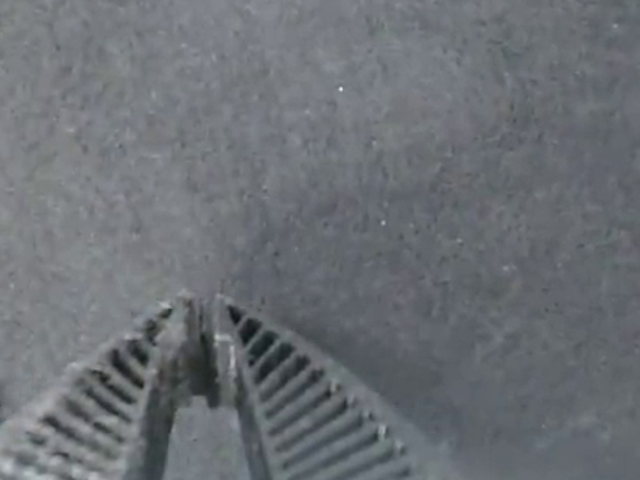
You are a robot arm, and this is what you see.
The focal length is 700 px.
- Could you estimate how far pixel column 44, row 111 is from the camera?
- Roughly 14.1cm.
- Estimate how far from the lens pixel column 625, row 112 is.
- Roughly 14.5cm.
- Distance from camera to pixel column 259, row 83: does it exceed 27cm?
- No.
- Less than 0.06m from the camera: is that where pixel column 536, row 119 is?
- No.
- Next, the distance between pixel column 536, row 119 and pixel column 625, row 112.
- Roughly 1.8cm.
